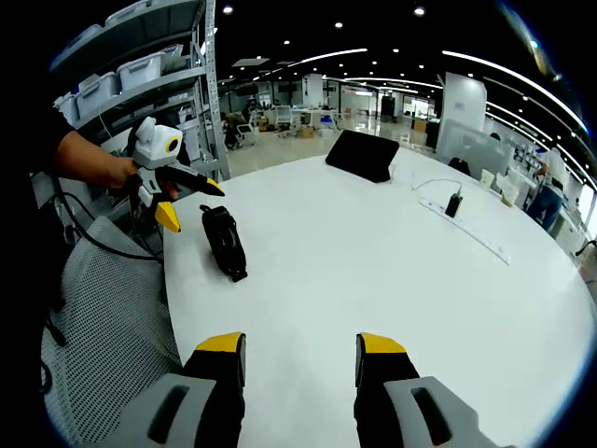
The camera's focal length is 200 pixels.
pixel (x=385, y=182) camera depth (cm) = 51.7
lens-to-pixel (x=354, y=273) distance (cm) = 27.9
pixel (x=430, y=134) depth estimate (cm) = 391.2
lens-to-pixel (x=377, y=316) distance (cm) = 22.3
